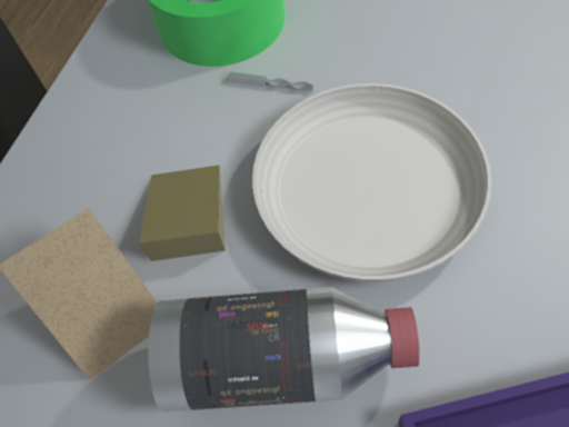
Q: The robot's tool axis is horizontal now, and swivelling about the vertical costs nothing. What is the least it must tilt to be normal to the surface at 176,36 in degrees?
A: Roughly 0°.
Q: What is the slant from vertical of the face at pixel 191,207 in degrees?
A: Roughly 70°.
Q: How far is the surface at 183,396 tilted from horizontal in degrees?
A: Roughly 64°.
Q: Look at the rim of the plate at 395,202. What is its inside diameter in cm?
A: Roughly 14.2 centimetres.
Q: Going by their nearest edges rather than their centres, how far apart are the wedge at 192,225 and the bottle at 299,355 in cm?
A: Roughly 4.3 centimetres.
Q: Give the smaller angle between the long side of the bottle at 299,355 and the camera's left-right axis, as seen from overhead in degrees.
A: Roughly 3°.
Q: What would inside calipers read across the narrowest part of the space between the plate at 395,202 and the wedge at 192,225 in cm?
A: Roughly 2.3 centimetres.
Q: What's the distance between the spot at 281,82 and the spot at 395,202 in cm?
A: Roughly 12.9 centimetres.
